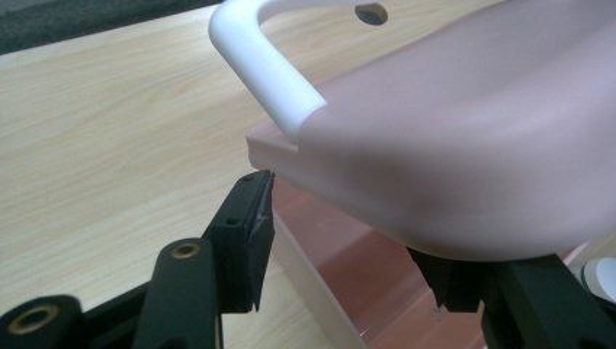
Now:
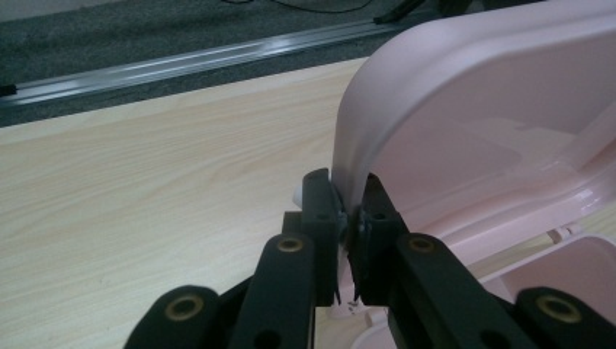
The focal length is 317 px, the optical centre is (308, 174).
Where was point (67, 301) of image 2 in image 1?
[14, 219]
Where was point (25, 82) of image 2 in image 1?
out of view
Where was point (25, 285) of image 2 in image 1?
out of view
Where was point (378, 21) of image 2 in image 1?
out of view
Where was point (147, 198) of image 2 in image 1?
[87, 122]
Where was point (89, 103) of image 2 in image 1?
hidden
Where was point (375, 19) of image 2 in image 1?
out of view
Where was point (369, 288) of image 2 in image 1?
on the gripper
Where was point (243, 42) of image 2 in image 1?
hidden
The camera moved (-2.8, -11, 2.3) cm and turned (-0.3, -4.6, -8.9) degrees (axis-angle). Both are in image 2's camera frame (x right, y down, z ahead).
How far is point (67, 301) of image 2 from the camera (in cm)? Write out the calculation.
Match in image 1: (14, 219)
Lens distortion: small
Without the rotation = (14, 219) rotated by (0.3, 4.6, 8.9) degrees = (55, 173)
Parallax in y = 173 - 301 = -128 px
Pixels from centre = 173 - 174 = -1 px
Depth = (focal length * move down - pixels from centre * move ahead) / parallax = (317 * (-11) - (-1) * 2.3) / (-128) = (-3487 - (-2.3)) / (-128) = -3484.7 / (-128) = 27.2 cm
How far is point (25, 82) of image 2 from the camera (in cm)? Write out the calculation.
Match in image 1: out of view, so can't triangulate
Estimated depth: about 103.7 cm
